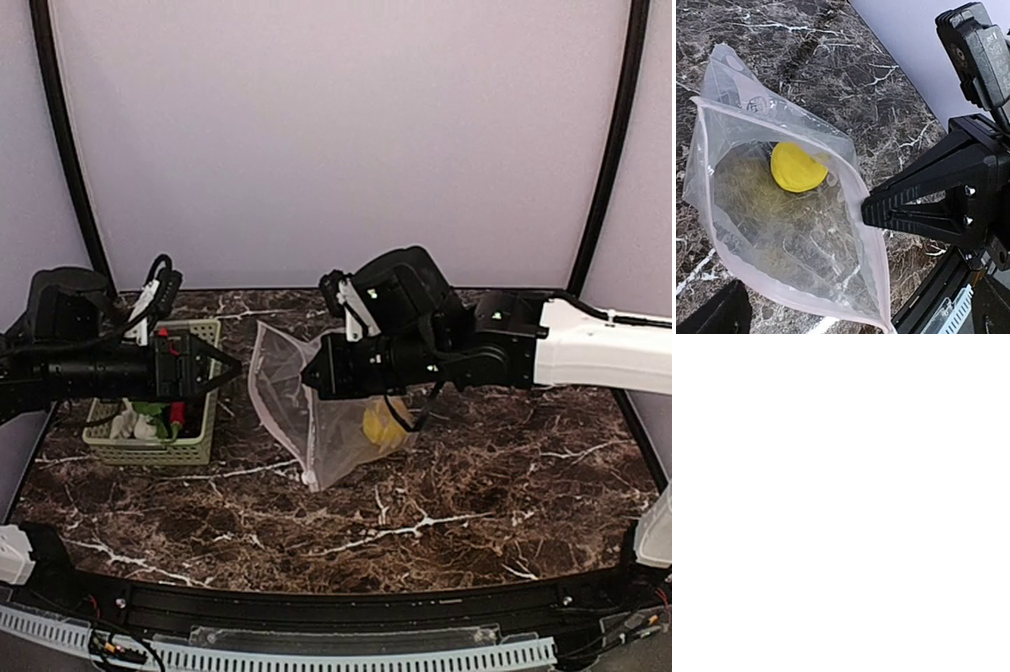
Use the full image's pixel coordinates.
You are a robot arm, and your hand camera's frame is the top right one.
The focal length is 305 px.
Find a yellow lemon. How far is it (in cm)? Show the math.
Position in the image: (797, 167)
Opposite edges: (771, 153), (817, 187)
Span in pixels = √((817 − 771)² + (187 − 153)²) = 57 px
Physical span ≈ 7.7 cm
Depth = focal length × physical span / span in pixels = 305 × 7.7 / 57 = 41.2 cm
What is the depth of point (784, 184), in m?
0.399
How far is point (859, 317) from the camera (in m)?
0.197
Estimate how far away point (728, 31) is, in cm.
50.7
